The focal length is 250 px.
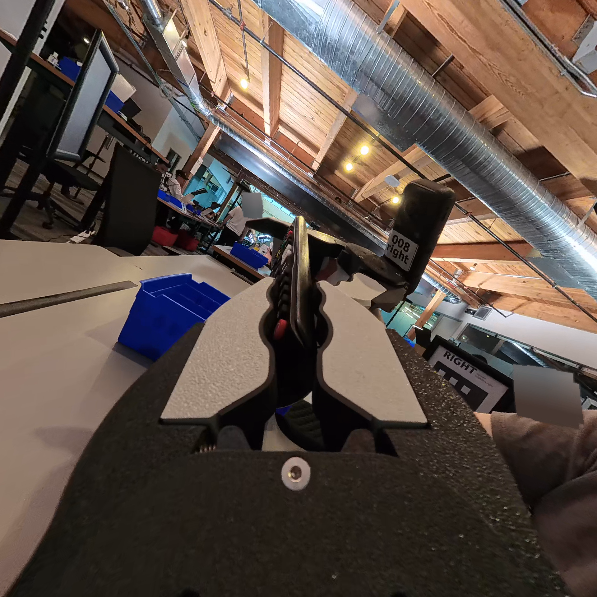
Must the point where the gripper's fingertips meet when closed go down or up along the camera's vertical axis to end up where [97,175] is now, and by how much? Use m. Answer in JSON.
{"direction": "up", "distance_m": 2.366}

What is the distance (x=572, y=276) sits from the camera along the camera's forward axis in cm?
284.0

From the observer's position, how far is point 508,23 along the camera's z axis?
164.9 centimetres

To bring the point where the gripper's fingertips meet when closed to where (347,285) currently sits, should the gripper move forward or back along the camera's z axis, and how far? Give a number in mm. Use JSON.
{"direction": "forward", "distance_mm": 38}

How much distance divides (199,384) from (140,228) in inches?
62.55

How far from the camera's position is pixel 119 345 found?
371mm

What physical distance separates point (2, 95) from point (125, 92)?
0.83 meters

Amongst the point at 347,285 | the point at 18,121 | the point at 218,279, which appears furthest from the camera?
the point at 18,121

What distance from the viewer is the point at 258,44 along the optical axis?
12.272 ft

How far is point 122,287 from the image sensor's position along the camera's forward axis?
542 millimetres

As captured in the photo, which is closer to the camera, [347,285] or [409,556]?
[409,556]

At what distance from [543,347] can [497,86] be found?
15.818 feet

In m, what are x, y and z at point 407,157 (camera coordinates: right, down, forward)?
(1.618, -2.088, 3.718)

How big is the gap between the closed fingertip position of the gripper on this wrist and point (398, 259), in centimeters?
15.9

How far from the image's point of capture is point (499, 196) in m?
2.42

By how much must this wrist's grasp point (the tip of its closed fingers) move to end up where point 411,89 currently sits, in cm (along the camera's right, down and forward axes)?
(91.6, -168.3, 188.4)

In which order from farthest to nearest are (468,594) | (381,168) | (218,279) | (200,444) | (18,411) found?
1. (381,168)
2. (218,279)
3. (18,411)
4. (200,444)
5. (468,594)

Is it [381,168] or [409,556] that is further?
[381,168]

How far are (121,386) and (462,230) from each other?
5.93 m

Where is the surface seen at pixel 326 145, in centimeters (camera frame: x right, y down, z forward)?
(48.7, -271.4, 443.0)

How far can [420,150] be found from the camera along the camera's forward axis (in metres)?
3.38

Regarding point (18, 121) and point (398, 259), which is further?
point (18, 121)

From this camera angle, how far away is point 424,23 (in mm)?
1769

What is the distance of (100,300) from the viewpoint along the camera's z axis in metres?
0.45

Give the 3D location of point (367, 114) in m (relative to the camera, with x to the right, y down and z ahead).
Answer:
(0.672, -1.789, 2.433)

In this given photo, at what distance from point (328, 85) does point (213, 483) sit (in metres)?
4.87

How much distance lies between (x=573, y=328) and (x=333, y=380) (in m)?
6.51
